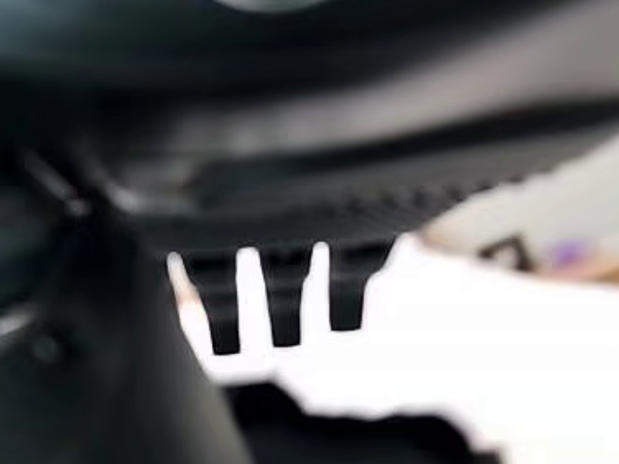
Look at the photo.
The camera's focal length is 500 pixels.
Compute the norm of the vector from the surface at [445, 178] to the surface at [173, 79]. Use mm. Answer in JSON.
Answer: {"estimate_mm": 39}
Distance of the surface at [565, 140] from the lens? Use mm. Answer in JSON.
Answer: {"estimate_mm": 70}
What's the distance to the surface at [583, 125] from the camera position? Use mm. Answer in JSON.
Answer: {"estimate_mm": 69}
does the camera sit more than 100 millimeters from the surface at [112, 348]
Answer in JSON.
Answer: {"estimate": false}
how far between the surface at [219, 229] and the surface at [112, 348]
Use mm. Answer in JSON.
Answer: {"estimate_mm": 23}
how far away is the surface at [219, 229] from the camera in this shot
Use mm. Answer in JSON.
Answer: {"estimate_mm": 76}
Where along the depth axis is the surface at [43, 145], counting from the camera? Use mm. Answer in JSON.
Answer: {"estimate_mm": 60}
